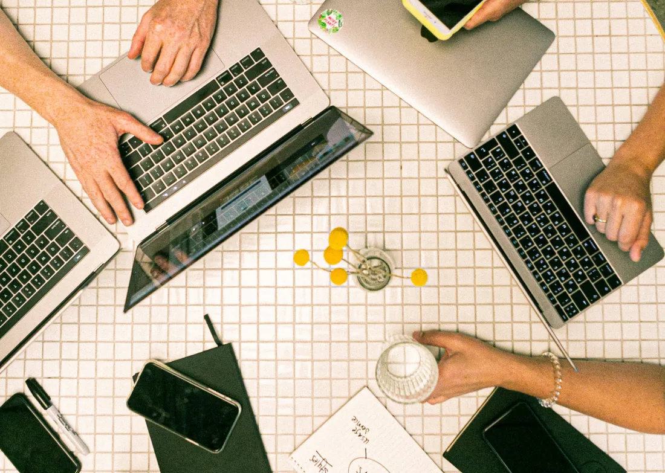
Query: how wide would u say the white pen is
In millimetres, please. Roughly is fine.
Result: 14 millimetres
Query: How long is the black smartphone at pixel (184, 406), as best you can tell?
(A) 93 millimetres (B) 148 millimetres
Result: (B) 148 millimetres
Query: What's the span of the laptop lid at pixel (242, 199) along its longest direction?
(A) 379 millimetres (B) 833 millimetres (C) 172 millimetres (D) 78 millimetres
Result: (A) 379 millimetres
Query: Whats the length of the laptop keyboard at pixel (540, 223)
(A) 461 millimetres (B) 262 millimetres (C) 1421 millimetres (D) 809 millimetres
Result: (B) 262 millimetres
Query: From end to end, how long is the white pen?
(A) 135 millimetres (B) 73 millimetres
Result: (A) 135 millimetres
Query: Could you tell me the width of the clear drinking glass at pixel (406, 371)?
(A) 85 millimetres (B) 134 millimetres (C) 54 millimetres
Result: (A) 85 millimetres
